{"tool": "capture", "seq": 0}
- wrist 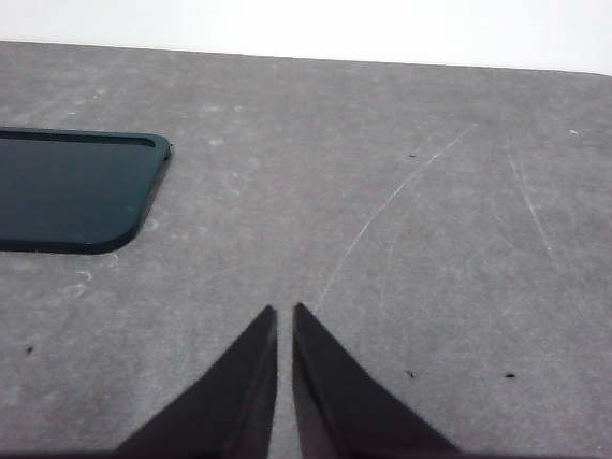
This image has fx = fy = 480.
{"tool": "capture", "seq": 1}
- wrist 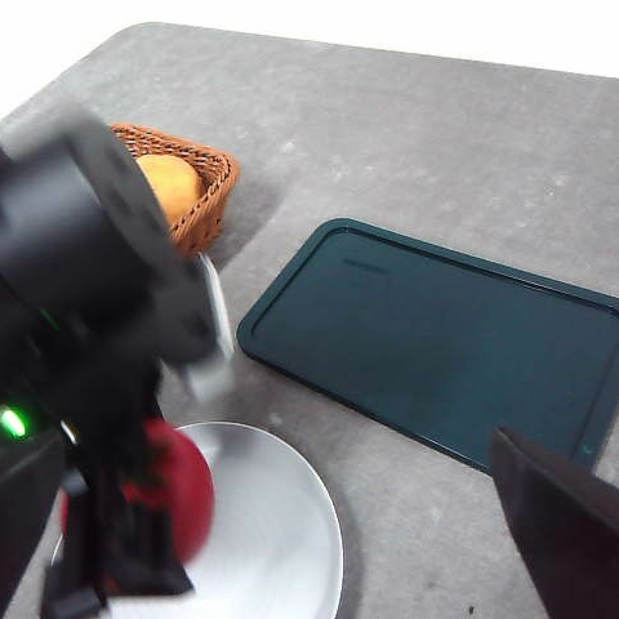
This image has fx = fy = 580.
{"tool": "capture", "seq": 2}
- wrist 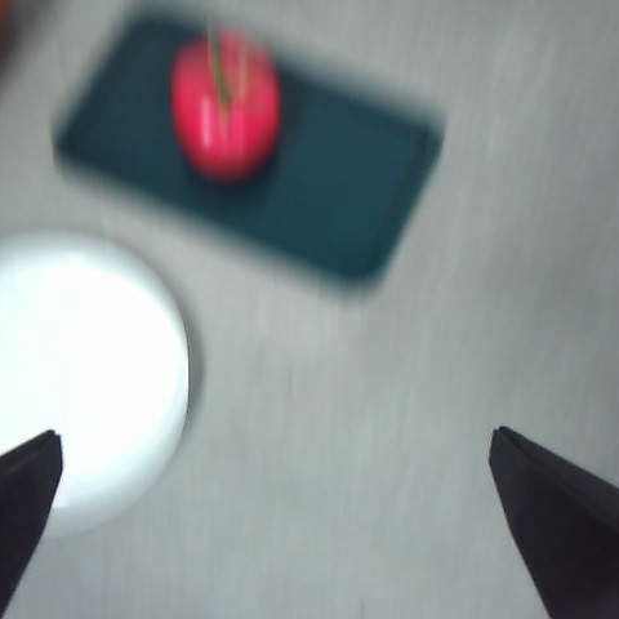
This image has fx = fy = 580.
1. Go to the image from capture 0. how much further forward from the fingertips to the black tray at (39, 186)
24cm
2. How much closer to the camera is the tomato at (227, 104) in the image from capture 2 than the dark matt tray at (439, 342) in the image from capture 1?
6cm
